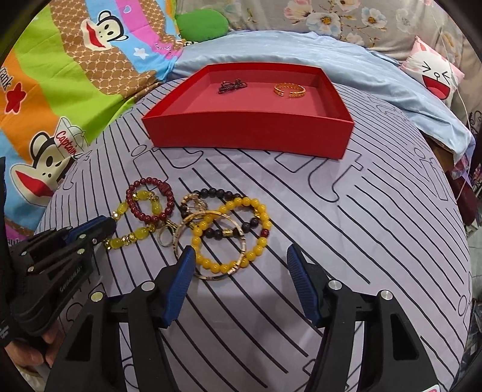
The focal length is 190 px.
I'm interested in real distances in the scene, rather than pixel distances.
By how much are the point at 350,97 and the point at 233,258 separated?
369 mm

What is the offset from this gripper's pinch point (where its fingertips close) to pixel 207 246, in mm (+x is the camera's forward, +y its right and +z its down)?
(17, -29, -1)

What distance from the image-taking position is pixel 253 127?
0.568 feet

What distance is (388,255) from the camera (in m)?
0.121

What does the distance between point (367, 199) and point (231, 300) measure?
0.154 m

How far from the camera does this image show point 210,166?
19.5 cm

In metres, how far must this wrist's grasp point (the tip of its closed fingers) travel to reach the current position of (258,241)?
0.018

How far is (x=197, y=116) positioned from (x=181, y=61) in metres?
0.473

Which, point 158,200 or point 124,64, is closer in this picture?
point 158,200

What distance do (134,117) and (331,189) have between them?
0.365 m

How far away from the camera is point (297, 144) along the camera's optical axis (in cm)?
18.0

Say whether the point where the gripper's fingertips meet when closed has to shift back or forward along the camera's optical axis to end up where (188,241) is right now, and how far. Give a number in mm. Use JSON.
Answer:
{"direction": "forward", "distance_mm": 20}

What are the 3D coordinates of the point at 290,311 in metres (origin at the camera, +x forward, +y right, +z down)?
(0.111, 0.034, 0.076)

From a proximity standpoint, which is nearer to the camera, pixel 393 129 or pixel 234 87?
pixel 393 129

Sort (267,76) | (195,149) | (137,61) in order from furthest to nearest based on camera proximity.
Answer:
(137,61)
(267,76)
(195,149)

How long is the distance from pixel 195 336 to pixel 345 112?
249 mm

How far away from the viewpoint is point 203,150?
211 millimetres

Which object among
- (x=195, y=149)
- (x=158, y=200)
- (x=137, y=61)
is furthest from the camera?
(x=137, y=61)

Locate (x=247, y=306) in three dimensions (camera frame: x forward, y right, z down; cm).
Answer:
(11.7, 0.4, 7.3)

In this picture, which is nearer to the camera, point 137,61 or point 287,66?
point 287,66

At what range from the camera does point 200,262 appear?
0.439 ft

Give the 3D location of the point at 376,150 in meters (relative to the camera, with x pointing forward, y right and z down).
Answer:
(0.192, 0.176, -0.069)

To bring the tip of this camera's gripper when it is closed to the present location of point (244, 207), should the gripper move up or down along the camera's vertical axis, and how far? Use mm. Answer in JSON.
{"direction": "up", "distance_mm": 32}

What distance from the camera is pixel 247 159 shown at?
0.195m

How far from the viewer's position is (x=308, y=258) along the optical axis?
0.132 metres

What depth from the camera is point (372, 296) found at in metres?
0.065

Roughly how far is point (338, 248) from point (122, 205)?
0.702 feet
